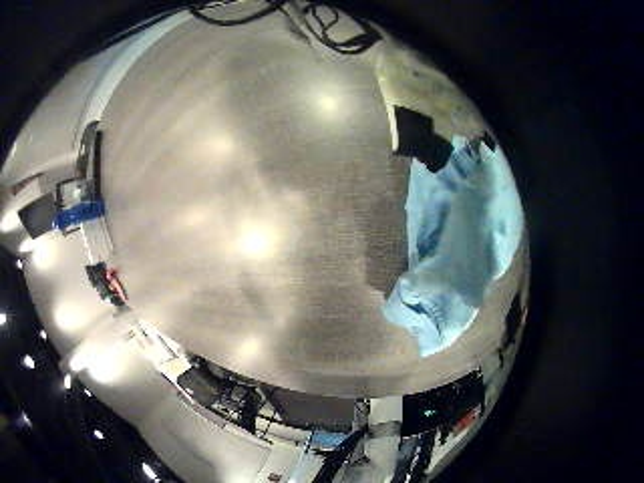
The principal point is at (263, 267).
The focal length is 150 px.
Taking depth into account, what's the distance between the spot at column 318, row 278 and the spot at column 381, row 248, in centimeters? 7.0 centimeters or so.
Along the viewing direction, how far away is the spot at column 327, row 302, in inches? About 6.4 inches.
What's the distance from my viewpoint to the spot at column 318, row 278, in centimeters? The depth is 15.7 centimeters.
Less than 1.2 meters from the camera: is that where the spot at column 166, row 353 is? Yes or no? no
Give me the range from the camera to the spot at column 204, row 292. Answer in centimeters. 26.0 centimeters from the camera.
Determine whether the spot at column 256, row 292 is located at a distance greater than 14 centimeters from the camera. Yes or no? yes
